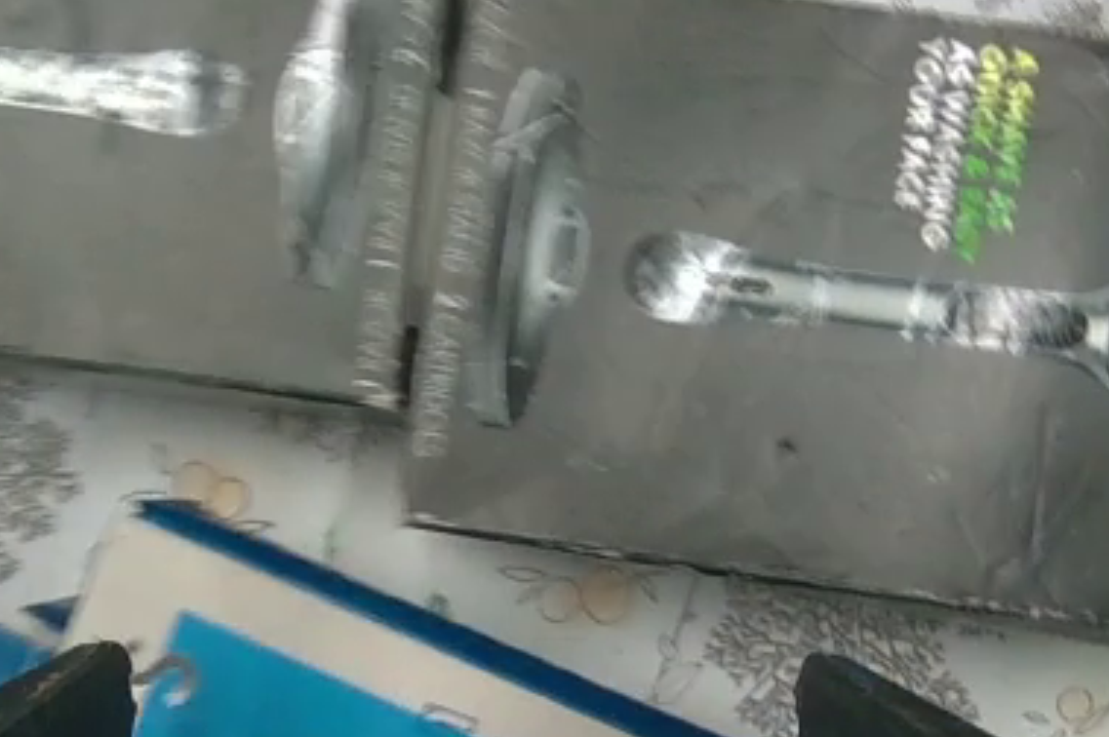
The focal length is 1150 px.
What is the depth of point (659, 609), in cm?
24.5
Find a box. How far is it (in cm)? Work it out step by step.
Location: (984, 317)
Edge pixels: (912, 599), (987, 25)
Span in pixels = √((987 − 912)² + (599 − 25)²) = 579 px
Actual span ≈ 9.5 cm
Distance from the camera = focal length × actual span ÷ span in pixels = 1150 × 9.5 ÷ 579 = 18.9 cm
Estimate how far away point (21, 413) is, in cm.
25.1
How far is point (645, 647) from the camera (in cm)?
24.6
